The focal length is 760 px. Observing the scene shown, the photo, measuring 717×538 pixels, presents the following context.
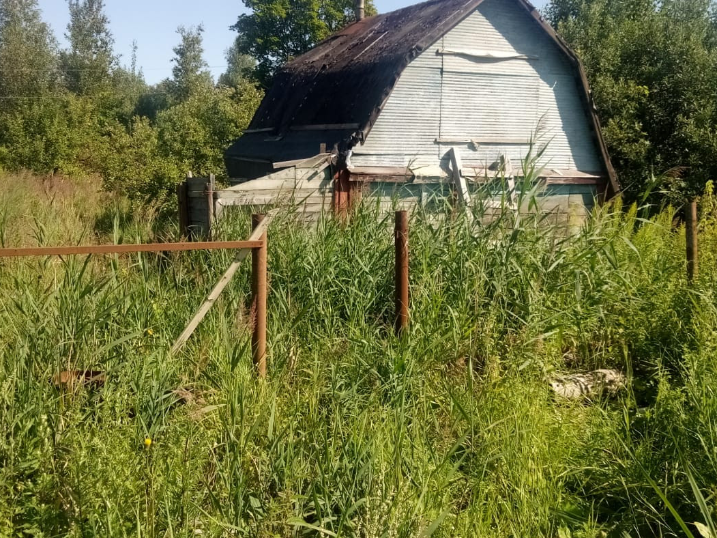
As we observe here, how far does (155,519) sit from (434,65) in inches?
440

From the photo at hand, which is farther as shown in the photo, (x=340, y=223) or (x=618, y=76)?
(x=618, y=76)

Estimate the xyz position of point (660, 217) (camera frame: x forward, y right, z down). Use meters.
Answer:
(9.22, 3.66, -0.63)

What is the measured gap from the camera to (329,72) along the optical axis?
1475 centimetres

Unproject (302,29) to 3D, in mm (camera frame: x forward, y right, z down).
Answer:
(38242, -2805, -12036)

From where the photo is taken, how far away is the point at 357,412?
14.2ft

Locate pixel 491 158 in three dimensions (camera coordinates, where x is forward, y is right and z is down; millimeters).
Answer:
(13719, 2398, -1999)

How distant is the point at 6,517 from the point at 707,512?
3.15 meters

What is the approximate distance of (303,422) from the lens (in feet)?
13.7

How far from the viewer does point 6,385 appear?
11.4 ft

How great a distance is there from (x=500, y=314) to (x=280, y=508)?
11.1ft

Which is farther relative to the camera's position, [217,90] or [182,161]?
[217,90]

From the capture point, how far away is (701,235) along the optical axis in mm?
7763

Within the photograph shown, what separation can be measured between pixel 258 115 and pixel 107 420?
14.3 m

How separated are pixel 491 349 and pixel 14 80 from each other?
4209 centimetres

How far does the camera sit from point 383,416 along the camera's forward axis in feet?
14.3

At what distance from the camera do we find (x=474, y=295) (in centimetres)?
619

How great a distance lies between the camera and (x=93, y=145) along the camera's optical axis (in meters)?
27.1

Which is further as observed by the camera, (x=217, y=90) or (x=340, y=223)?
(x=217, y=90)

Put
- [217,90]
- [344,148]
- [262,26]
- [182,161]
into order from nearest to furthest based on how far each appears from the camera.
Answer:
1. [344,148]
2. [182,161]
3. [217,90]
4. [262,26]

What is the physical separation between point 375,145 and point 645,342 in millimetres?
7166

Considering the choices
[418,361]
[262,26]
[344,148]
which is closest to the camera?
[418,361]

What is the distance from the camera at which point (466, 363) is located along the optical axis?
221 inches
